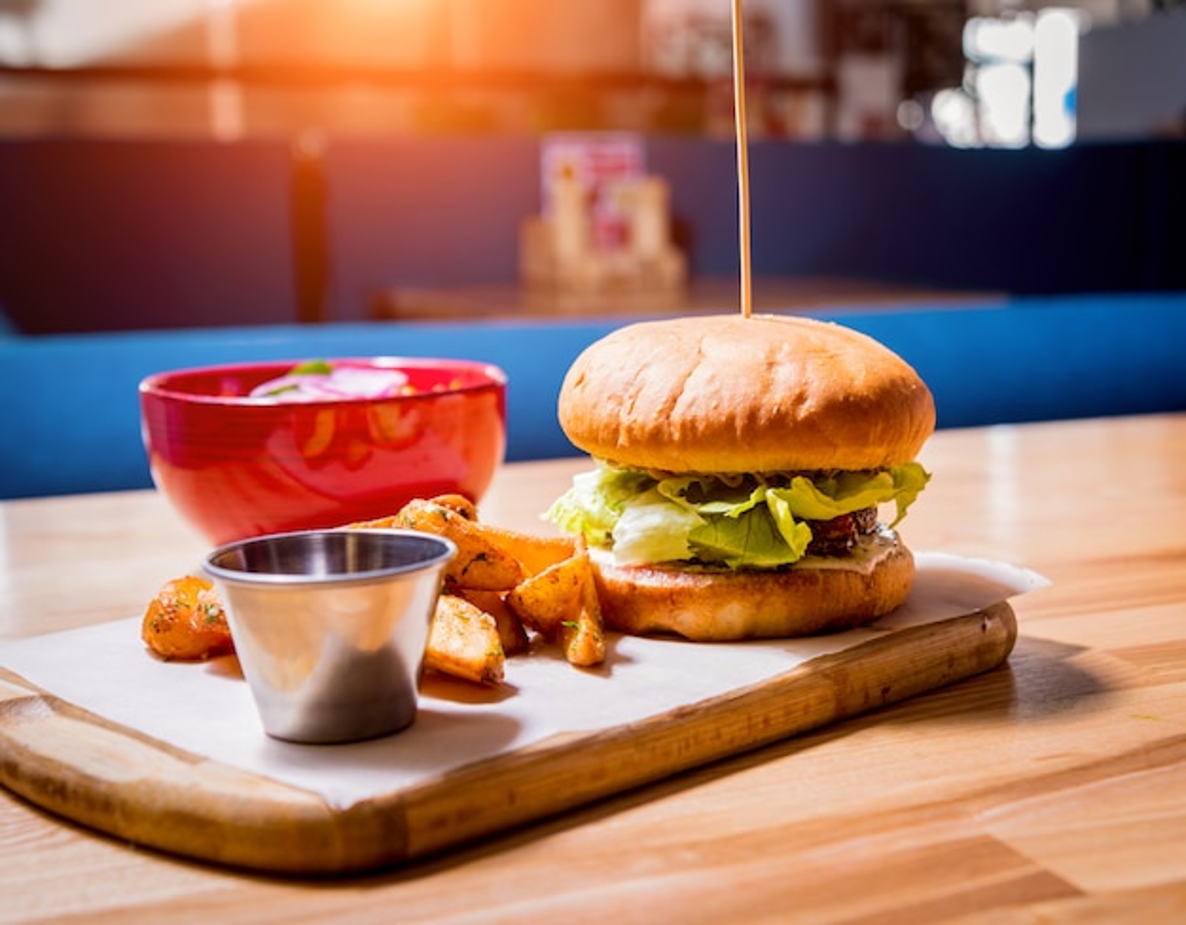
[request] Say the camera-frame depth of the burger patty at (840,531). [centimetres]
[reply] 69.8 cm.
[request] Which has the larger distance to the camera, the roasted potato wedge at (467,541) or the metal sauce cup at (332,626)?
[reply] The roasted potato wedge.
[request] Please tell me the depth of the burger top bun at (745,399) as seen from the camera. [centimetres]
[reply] 68.6 cm.
